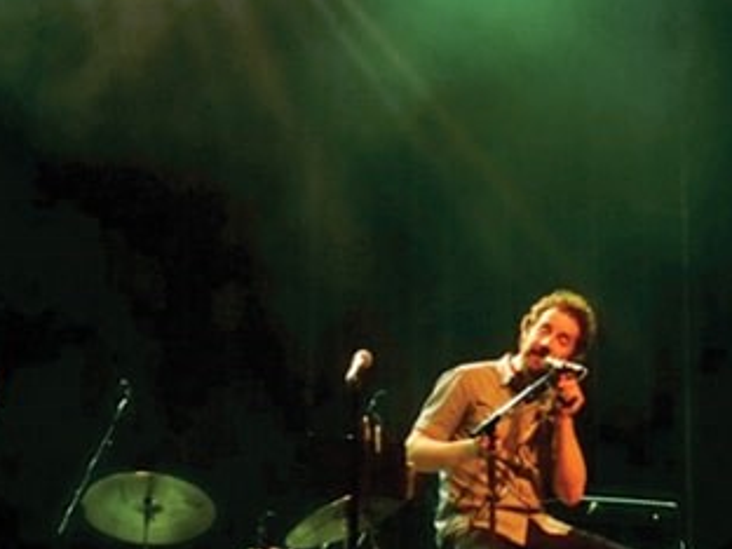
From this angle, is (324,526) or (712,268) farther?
(712,268)

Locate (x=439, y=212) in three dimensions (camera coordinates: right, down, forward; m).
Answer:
(0.39, -0.33, 10.22)

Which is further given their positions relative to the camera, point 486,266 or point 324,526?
point 486,266

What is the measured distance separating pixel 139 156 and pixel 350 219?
1126mm

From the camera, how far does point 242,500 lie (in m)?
9.65

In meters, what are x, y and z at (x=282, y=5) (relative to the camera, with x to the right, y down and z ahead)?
(-0.43, -1.40, 10.12)

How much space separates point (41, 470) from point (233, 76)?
7.35 feet

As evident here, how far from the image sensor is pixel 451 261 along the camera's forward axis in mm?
10194

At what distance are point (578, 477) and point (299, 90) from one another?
343 cm

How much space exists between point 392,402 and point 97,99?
2144mm

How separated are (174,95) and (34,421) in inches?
71.4

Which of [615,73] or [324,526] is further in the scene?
[615,73]

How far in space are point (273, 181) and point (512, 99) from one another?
1.42m

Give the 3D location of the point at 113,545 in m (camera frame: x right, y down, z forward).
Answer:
(-1.21, 1.31, 9.36)

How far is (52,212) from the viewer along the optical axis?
382 inches

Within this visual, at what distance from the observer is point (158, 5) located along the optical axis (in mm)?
9983

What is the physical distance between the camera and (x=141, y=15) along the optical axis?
32.6 ft

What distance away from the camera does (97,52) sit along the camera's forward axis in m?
9.87

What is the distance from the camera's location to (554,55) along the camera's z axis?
10554 millimetres

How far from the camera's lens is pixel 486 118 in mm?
10355

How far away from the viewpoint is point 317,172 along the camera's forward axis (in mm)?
10060
